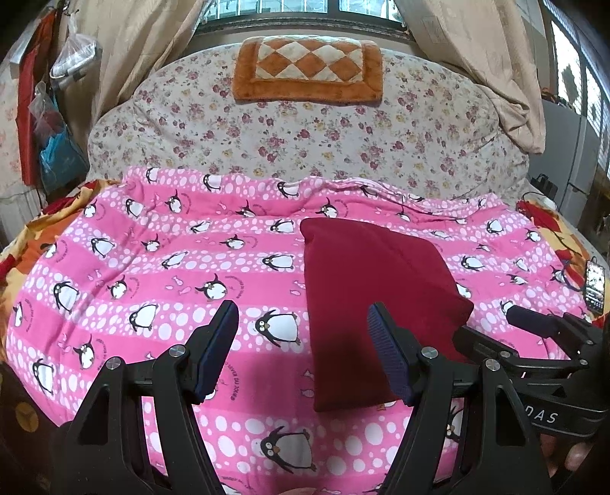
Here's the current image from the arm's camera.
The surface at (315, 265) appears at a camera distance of 27.9 cm.
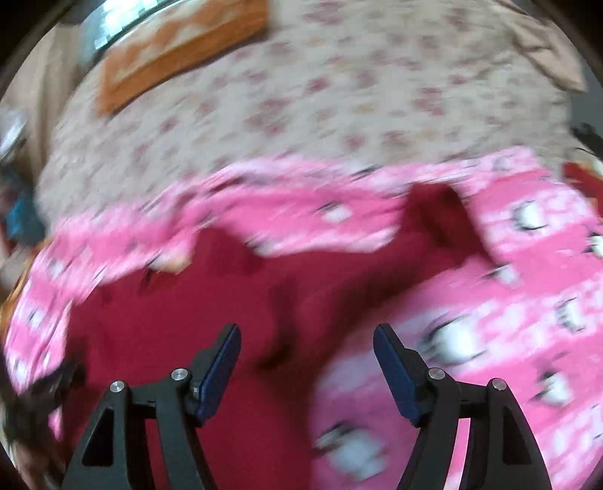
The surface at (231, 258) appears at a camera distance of 24.7 cm.
